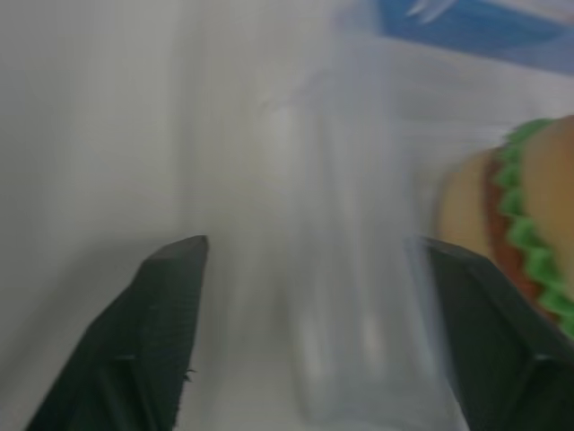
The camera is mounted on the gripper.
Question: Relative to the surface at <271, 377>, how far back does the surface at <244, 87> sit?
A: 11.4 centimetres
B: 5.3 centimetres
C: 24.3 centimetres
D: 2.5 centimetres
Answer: D

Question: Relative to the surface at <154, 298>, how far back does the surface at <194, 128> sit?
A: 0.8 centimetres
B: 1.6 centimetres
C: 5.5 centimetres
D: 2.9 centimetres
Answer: C

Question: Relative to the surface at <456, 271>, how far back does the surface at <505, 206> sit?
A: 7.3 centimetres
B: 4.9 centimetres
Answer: B

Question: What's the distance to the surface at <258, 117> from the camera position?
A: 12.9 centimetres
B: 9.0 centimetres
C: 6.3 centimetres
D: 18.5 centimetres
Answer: A

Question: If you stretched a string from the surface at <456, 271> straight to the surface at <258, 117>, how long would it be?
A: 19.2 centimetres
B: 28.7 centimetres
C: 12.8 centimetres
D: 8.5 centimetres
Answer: D

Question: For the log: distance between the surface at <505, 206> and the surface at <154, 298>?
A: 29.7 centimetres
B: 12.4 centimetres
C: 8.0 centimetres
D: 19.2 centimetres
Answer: B

